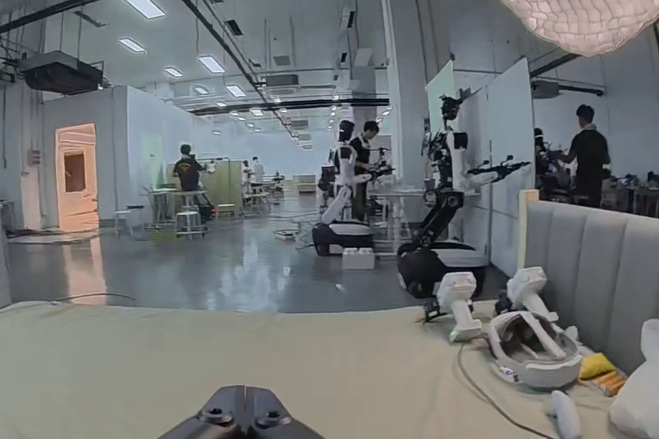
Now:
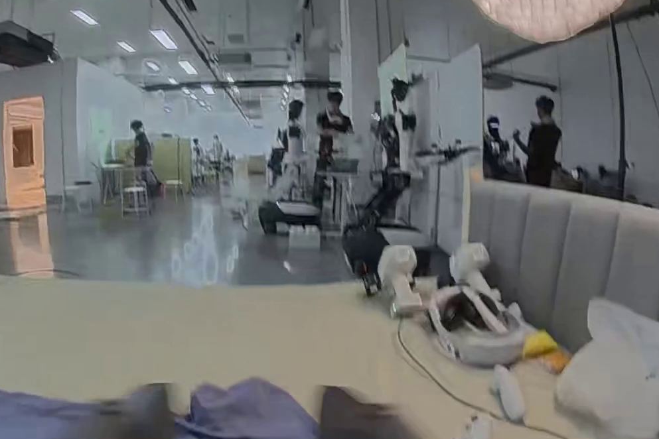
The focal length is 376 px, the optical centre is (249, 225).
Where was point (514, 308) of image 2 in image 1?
[571, 330]
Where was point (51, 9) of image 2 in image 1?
[98, 38]
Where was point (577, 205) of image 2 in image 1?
[631, 226]
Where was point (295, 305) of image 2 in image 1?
[356, 332]
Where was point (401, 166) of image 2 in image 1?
[454, 185]
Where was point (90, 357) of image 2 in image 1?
[156, 385]
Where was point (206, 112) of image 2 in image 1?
[255, 134]
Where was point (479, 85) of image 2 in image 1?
[528, 96]
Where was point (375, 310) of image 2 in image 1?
[435, 335]
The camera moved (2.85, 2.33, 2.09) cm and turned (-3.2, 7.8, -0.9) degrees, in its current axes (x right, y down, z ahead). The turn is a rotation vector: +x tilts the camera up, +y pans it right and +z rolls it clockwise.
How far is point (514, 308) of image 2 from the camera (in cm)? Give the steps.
In image 1: (571, 330)
Lens distortion: too large to triangulate
Estimated depth ≈ 78.9 cm
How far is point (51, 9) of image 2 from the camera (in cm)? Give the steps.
In image 1: (98, 38)
Lens distortion: too large to triangulate
Estimated depth ≈ 629.5 cm
